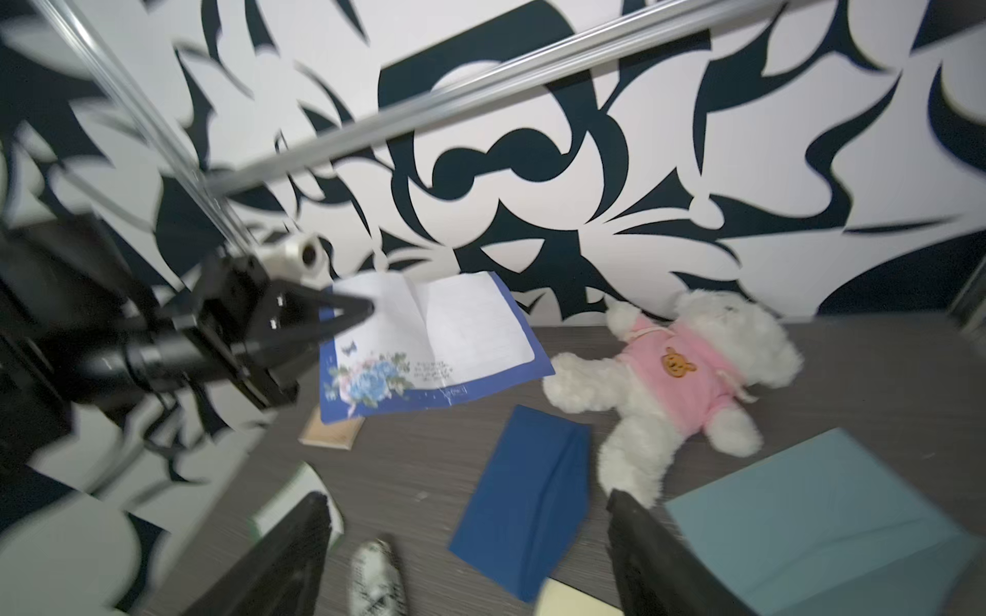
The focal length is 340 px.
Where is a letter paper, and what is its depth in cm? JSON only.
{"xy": [427, 342], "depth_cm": 26.9}
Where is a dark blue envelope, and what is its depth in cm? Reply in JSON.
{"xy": [527, 506], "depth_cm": 45.2}
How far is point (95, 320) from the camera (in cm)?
20.9
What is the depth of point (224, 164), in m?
0.674
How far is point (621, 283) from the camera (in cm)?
60.1
